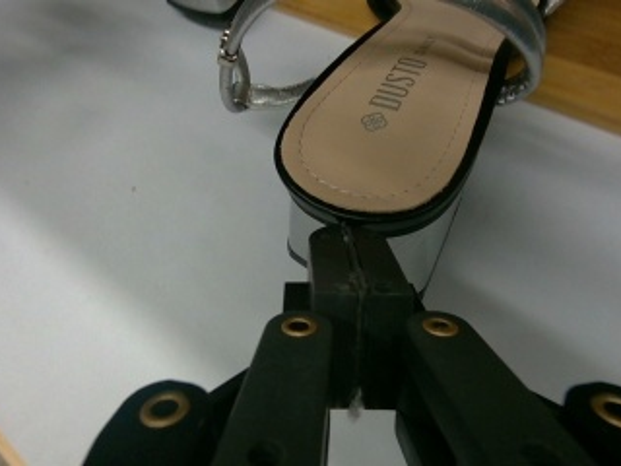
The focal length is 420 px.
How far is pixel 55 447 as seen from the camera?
167mm

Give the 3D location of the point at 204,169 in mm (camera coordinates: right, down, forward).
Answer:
(-52, -31, 207)

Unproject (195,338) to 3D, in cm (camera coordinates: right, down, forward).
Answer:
(-4.8, 4.4, 17.4)

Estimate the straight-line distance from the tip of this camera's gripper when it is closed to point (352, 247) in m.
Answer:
0.024

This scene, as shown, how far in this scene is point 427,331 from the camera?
0.231ft

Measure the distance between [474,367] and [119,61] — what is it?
0.865ft

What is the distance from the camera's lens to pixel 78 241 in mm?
203

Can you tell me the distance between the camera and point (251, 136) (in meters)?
0.210

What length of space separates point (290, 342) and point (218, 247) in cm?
12.8

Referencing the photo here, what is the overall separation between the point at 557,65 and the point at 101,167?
224mm

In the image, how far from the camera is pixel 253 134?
0.211 metres

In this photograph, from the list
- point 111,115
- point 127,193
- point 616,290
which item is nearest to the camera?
point 616,290

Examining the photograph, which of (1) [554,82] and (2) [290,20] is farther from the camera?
(2) [290,20]

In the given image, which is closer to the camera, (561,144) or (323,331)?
(323,331)

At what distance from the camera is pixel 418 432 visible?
0.230ft

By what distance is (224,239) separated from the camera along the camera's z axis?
0.190m

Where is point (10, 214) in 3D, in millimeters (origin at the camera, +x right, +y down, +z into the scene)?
(-157, -10, 218)

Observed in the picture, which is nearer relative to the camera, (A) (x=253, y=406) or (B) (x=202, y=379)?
(A) (x=253, y=406)

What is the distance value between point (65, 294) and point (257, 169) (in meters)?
0.106

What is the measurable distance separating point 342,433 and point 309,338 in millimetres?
100

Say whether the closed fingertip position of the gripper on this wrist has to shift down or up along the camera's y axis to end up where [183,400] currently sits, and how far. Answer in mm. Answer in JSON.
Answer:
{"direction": "down", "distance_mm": 17}

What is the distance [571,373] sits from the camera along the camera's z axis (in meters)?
0.146

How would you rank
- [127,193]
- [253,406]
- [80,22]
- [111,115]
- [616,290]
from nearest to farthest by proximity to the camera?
[253,406]
[616,290]
[127,193]
[111,115]
[80,22]

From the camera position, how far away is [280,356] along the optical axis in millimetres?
64

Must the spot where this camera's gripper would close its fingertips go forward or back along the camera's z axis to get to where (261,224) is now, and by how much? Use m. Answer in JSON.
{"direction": "forward", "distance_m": 0.077}

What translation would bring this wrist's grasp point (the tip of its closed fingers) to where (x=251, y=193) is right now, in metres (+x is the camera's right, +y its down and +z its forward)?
(-0.035, -0.025, 0.085)

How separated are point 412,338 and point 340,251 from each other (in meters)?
0.026
